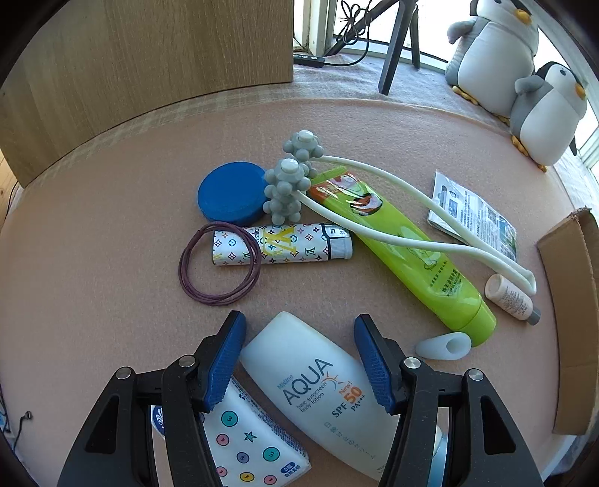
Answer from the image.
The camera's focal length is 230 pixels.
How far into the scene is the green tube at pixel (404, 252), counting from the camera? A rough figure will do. Roughly 123 millimetres.
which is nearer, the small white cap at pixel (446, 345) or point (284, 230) The small white cap at pixel (446, 345) is the nearer one.
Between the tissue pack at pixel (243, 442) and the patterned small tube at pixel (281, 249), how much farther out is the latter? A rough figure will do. Around 53 millimetres deeper.
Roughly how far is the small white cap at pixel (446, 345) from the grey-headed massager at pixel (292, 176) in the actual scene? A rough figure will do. About 115 millimetres.
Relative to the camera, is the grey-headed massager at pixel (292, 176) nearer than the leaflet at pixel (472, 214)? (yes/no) Yes.
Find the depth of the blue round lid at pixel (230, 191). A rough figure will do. Approximately 140 millimetres.
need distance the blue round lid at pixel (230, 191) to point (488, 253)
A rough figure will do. It's about 178 millimetres.
